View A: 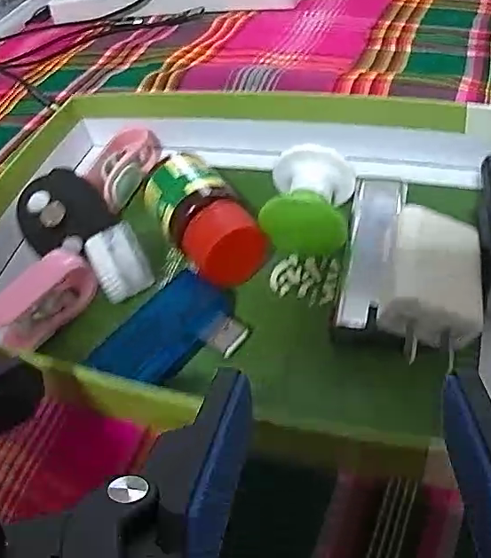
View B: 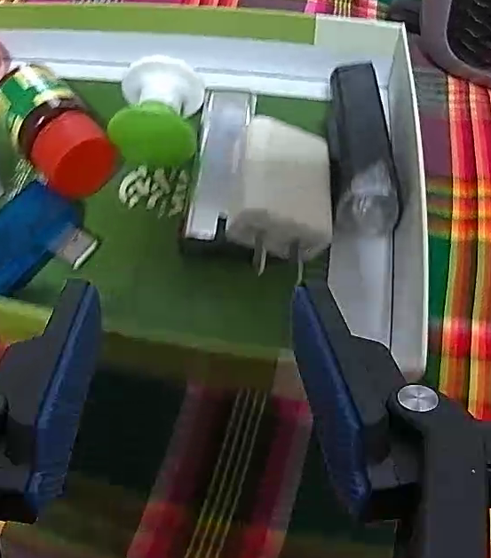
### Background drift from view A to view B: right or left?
left

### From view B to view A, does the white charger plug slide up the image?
no

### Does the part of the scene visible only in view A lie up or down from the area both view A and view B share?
up

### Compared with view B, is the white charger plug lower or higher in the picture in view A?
lower

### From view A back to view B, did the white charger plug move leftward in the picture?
yes

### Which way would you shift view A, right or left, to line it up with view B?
left

